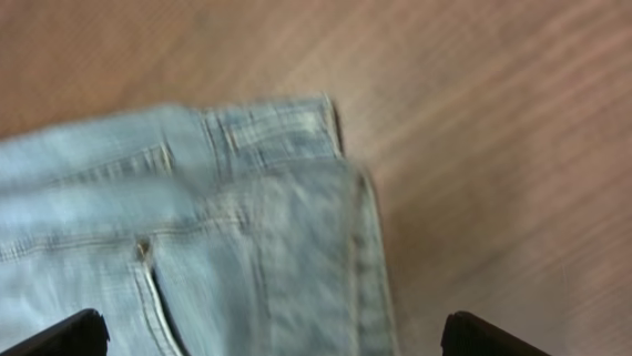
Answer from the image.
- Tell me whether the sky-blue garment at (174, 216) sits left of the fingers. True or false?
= true
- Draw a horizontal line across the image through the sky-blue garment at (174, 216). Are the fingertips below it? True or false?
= true
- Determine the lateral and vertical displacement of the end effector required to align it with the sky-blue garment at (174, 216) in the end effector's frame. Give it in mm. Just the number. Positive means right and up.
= [-58, -24]
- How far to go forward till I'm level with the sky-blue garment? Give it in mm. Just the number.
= 111
